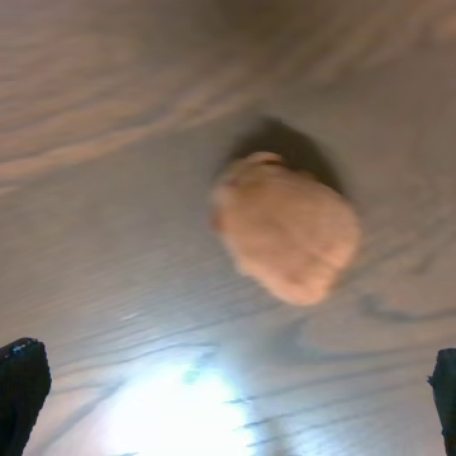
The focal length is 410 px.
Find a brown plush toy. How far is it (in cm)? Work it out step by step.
Pixel: (284, 221)
Edges: (216, 185), (342, 268)
Span in the image = √((342 − 216)² + (268 − 185)²) = 151 px
Real span ≈ 10.4 cm
Distance from the camera = focal length × real span / span in the image = 410 × 10.4 / 151 = 28.2 cm
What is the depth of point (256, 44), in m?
0.340
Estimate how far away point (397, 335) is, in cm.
34.1
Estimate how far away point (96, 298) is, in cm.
34.1
